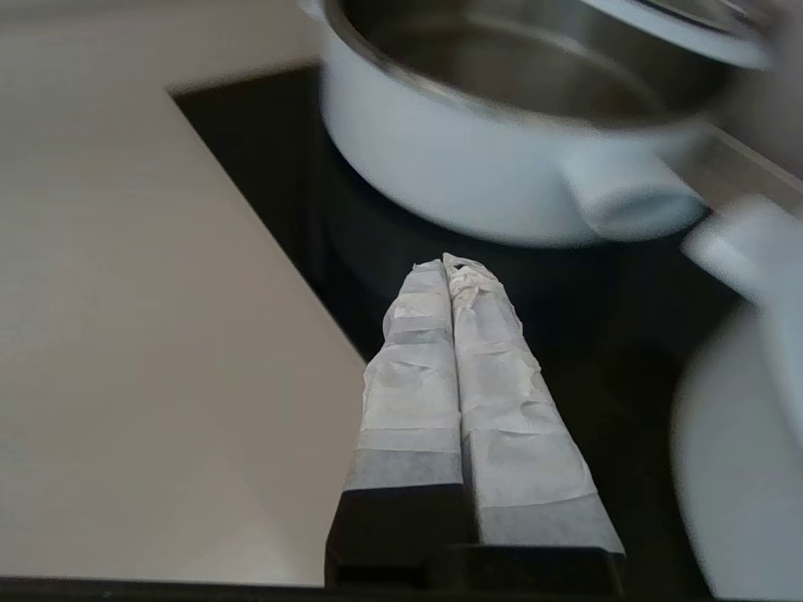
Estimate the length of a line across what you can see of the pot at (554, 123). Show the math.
Actual span ~ 28.4 cm
Edge pixels: (325, 123), (712, 123)
Span in pixels = 712 - 325 = 387 px
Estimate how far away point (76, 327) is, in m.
0.318
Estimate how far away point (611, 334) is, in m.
0.352
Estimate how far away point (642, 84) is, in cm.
50.5
